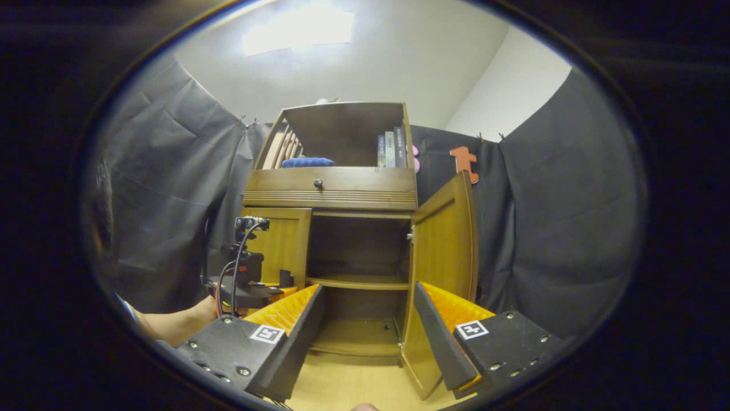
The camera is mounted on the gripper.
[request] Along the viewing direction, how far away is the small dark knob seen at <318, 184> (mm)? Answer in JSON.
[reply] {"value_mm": 499}
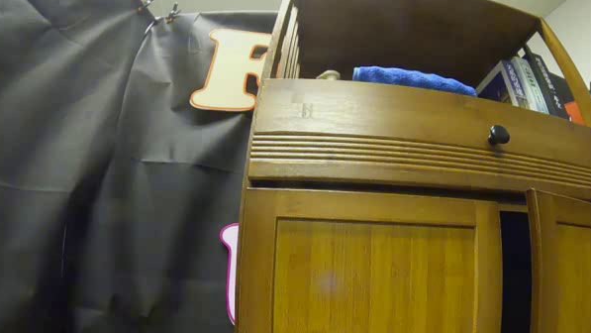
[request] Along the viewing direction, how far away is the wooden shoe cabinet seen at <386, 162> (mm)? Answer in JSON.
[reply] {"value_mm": 314}
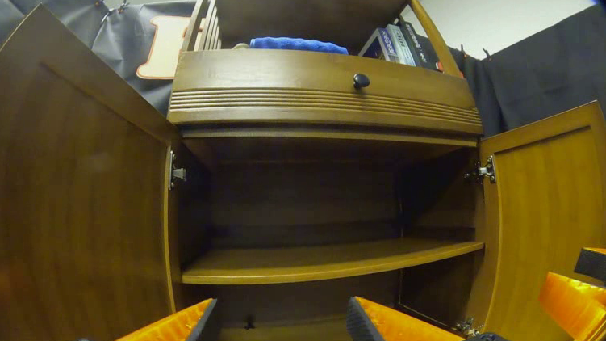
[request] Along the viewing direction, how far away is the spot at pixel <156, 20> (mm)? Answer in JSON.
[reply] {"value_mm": 664}
